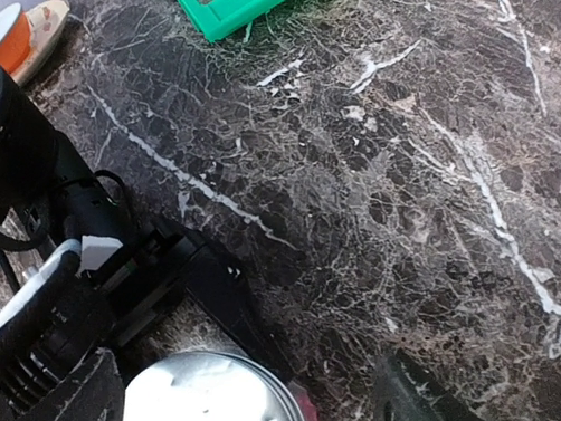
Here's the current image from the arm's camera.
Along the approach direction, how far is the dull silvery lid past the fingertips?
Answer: ~2.2 centimetres
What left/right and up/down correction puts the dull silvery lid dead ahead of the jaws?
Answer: 2.1 centimetres left; 5.0 centimetres down
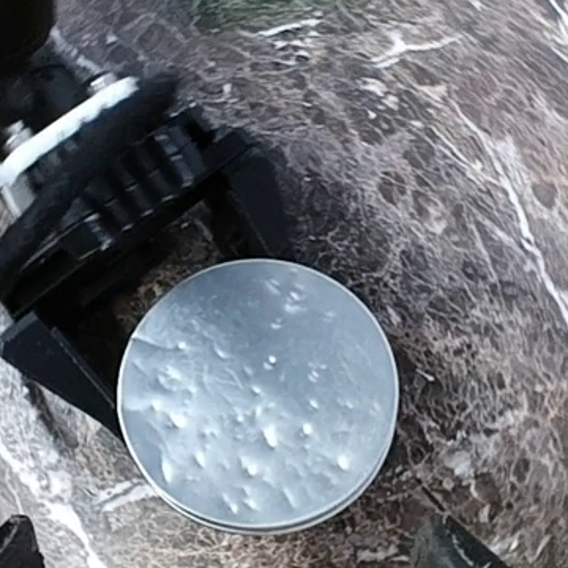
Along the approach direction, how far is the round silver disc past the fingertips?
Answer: ~6.2 centimetres
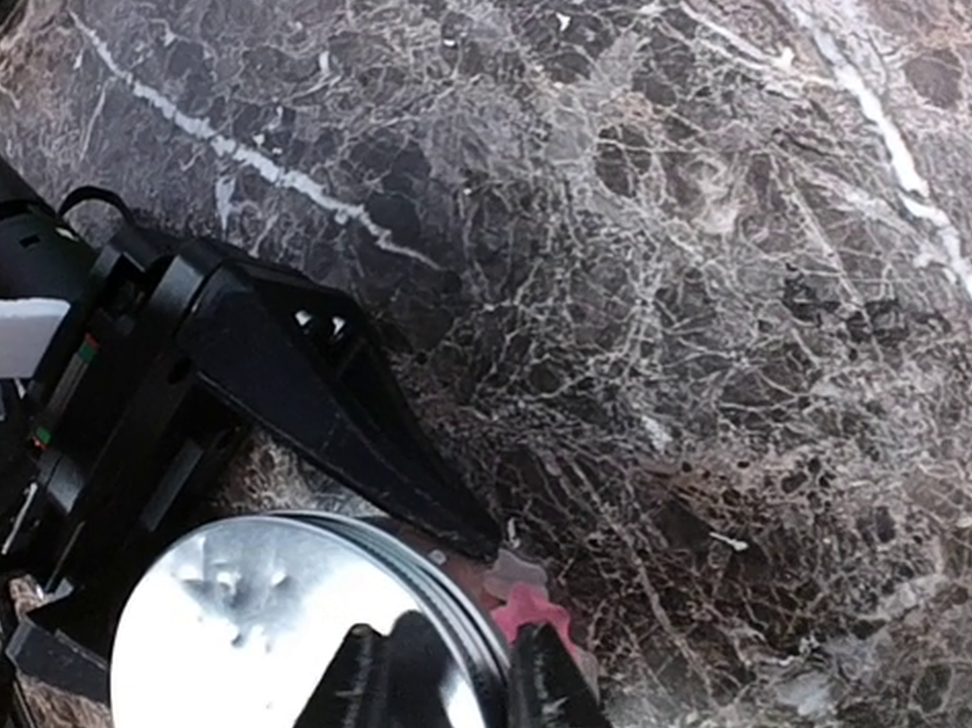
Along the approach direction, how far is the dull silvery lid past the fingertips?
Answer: ~1.1 centimetres
